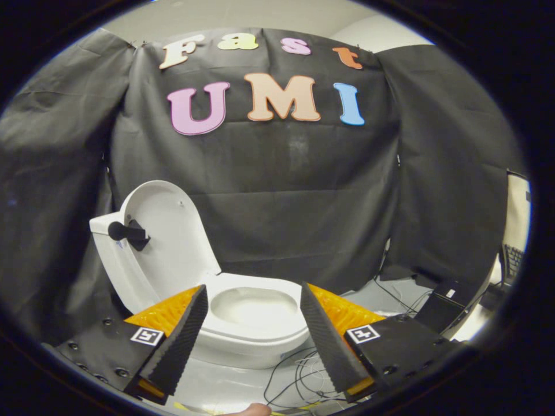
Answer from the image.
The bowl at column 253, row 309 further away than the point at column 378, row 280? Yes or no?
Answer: no
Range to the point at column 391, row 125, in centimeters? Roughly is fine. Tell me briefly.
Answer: It's roughly 92 centimeters from the lens.
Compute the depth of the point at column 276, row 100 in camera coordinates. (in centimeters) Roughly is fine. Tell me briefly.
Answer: About 73 centimeters.
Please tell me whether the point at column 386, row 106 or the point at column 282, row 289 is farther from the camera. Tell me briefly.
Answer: The point at column 386, row 106, it's more distant.
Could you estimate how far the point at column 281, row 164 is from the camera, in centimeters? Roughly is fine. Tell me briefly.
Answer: Depth: 85 centimeters.
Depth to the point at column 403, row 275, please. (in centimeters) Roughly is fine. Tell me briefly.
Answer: The depth is 102 centimeters.
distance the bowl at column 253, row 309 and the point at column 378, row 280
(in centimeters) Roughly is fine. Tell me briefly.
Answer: It comes to 95 centimeters.
